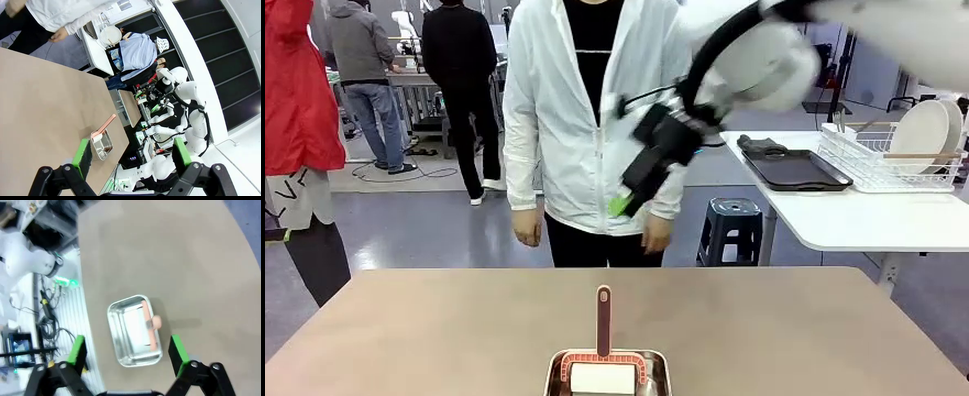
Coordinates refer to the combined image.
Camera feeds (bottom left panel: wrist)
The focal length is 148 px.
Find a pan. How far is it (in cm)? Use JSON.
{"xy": [133, 330], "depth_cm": 44.2}
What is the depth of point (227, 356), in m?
0.32
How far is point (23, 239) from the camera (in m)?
0.48
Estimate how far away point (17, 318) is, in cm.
95.7
